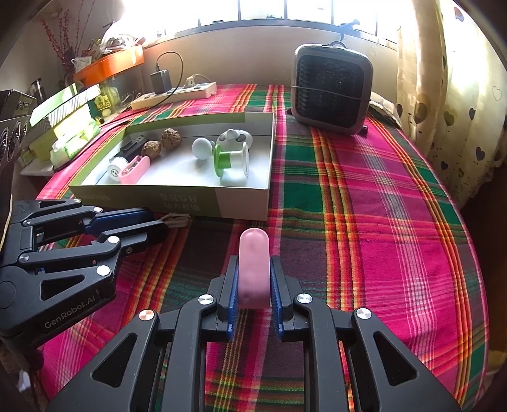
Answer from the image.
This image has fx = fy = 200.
- To put the pink clip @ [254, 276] at the box @ [222, 199], which way in the frame must it move? Answer with up or down.
= up
- is the pink clip narrow enough for a gripper opening of 7 mm?
= Nope
